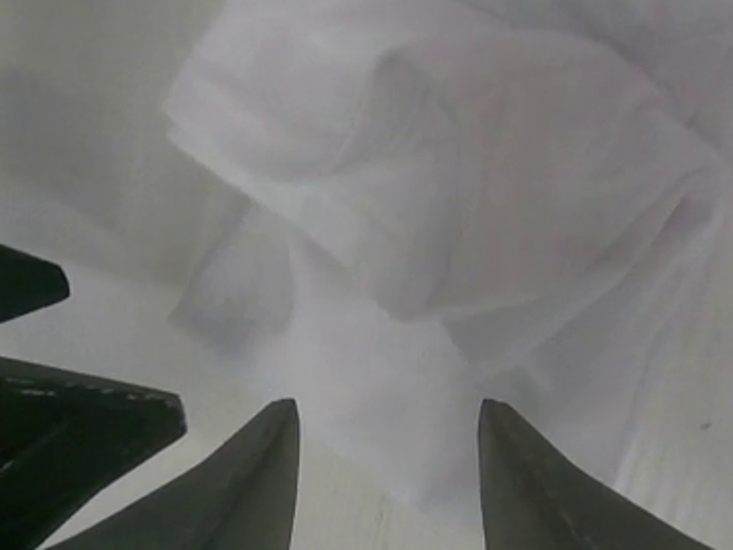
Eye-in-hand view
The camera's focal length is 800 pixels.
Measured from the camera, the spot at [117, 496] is thirty-one centimetres away.
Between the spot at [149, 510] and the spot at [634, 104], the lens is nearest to the spot at [149, 510].
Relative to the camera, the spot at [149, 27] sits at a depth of twenty-eight centimetres.
